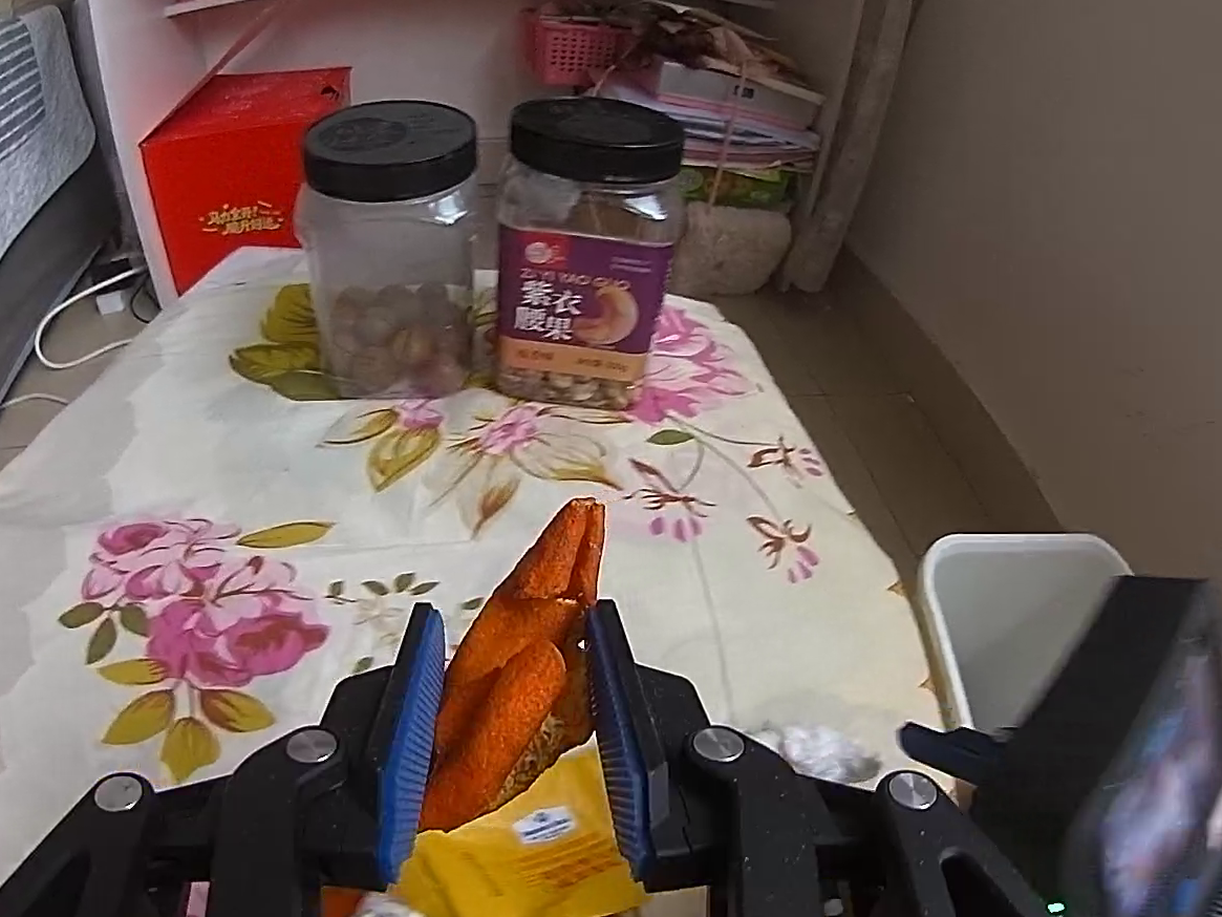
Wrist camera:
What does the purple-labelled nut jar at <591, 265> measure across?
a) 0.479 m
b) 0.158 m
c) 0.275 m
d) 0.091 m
d)
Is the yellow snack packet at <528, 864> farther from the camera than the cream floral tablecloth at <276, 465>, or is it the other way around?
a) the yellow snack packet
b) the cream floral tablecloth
b)
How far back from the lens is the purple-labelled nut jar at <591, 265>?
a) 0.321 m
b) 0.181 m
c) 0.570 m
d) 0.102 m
a)
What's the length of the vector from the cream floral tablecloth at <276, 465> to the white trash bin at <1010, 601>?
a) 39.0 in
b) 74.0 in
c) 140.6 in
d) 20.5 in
d)
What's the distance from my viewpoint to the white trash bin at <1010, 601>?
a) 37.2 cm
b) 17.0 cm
a)
